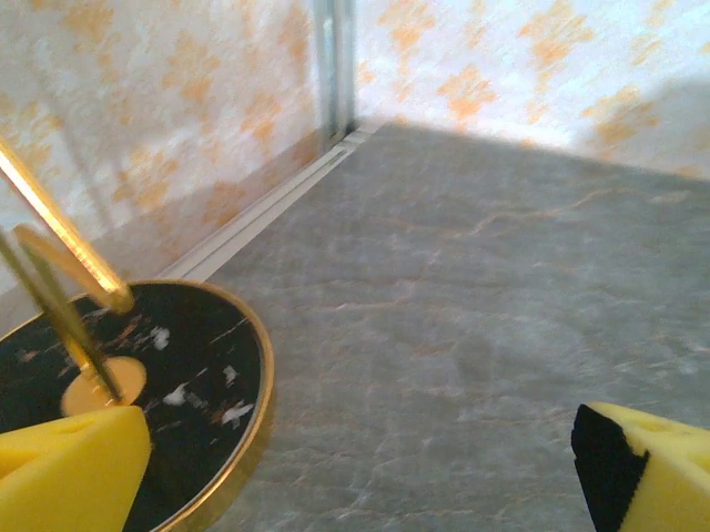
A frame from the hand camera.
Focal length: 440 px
Of the pair pixel (315, 323) and pixel (672, 82), the one farther out is pixel (672, 82).
Pixel (107, 479) sits 3.3 in from the camera.
Measured in 3D, the distance from pixel (107, 479) to pixel (361, 134) is 17.8 in.
